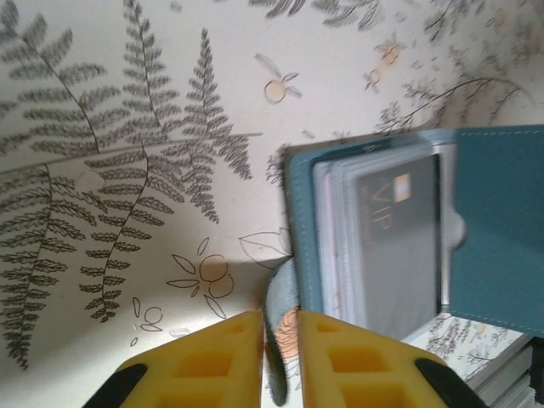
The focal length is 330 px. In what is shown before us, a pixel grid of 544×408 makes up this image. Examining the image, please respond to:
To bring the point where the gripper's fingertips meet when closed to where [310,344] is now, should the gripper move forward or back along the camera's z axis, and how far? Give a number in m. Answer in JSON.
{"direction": "back", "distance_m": 0.023}

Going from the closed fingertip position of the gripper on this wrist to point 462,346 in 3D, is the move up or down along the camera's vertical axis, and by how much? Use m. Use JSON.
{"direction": "down", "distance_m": 0.063}

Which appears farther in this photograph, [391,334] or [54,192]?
[391,334]

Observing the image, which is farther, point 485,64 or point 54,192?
point 485,64

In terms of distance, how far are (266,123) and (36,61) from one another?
68 mm

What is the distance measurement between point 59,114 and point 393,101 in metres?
0.133

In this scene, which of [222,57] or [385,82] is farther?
[385,82]

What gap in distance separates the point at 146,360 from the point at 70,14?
8.7cm

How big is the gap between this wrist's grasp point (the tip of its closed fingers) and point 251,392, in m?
0.032

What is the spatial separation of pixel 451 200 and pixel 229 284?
117 millimetres

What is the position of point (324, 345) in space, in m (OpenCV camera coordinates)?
(0.010, 0.030, 0.070)

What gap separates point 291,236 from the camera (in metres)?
0.133

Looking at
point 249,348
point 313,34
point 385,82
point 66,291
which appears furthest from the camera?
point 385,82

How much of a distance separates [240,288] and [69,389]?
0.060 metres

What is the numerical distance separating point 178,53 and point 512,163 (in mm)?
142

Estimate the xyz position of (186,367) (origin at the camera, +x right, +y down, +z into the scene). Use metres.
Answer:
(-0.019, 0.035, 0.070)

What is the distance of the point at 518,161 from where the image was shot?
0.462 ft

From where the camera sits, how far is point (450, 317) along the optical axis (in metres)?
0.211

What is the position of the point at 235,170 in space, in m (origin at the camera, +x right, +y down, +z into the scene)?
(-0.014, -0.012, 0.116)

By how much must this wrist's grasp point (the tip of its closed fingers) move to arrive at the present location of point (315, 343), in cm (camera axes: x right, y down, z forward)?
(0.7, -0.5, -2.3)

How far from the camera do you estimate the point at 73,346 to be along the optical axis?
97 mm

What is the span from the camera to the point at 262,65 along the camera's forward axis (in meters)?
0.115

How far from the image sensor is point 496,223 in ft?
0.503

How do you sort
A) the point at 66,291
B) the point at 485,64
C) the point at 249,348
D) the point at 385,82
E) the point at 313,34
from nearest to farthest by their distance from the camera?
1. the point at 249,348
2. the point at 66,291
3. the point at 313,34
4. the point at 385,82
5. the point at 485,64

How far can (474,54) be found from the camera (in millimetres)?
181

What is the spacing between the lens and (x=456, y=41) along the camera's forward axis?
0.560 ft

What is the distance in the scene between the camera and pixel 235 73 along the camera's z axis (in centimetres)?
11.1
